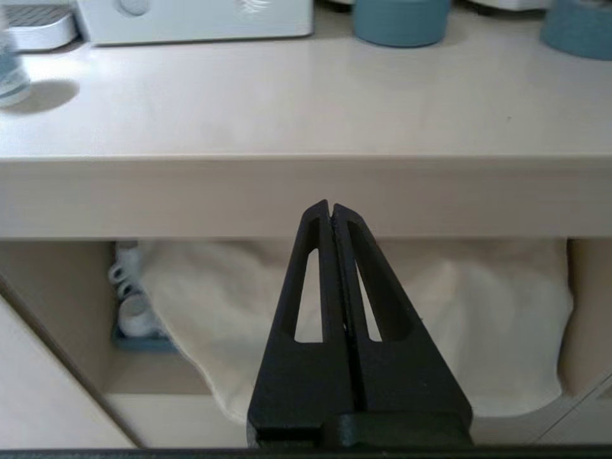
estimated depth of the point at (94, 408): 0.70 metres.
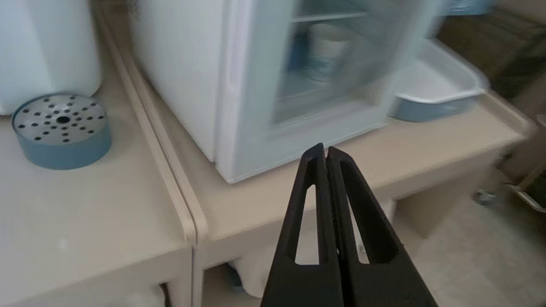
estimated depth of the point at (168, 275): 0.52 metres.
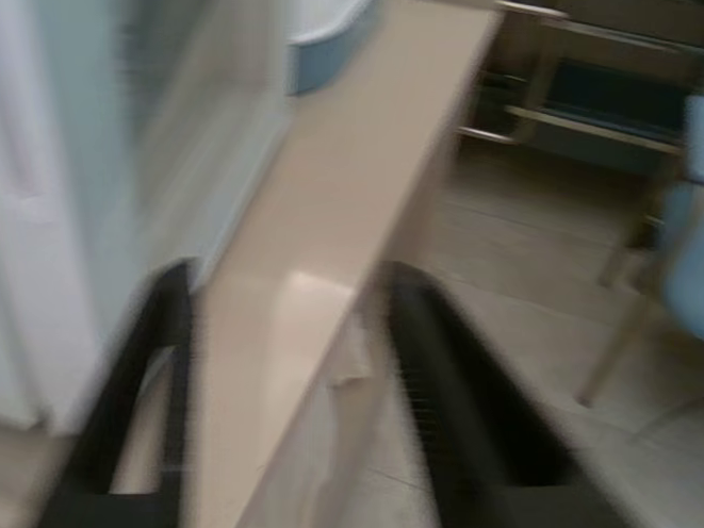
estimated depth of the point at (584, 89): 2.10 metres.
